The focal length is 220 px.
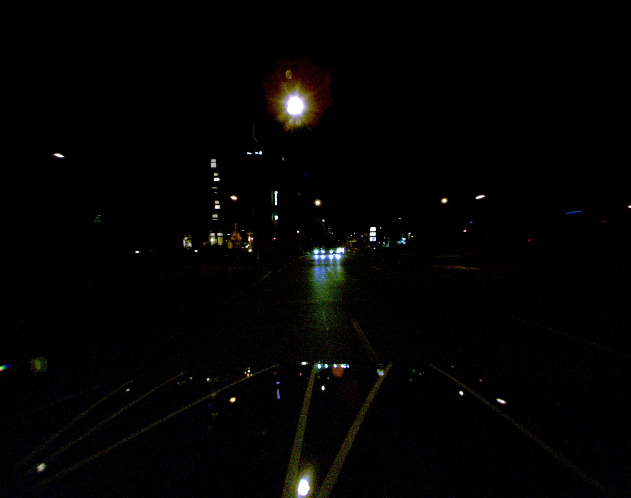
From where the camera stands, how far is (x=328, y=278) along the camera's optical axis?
39.1 ft

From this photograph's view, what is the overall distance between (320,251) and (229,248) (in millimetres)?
19013

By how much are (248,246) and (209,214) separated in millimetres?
11920

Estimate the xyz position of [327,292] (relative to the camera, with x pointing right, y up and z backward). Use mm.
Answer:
(404, -1512, -8189)

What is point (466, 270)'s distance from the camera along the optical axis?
12865 millimetres

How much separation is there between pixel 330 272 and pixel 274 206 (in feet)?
116

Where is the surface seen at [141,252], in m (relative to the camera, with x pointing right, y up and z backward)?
(-27.94, -0.19, -35.32)

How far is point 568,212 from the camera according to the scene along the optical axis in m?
6.44

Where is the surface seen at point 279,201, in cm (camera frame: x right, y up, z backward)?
(-866, 1169, -5205)

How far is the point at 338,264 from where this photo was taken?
20.4 metres

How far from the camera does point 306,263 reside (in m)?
22.0

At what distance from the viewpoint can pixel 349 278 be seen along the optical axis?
11499 mm

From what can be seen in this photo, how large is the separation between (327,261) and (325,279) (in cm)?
1198

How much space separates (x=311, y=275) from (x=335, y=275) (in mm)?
1535

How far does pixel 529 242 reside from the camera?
37.7 meters

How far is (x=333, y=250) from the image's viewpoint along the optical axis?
47.8 meters

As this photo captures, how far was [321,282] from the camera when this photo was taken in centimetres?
1068
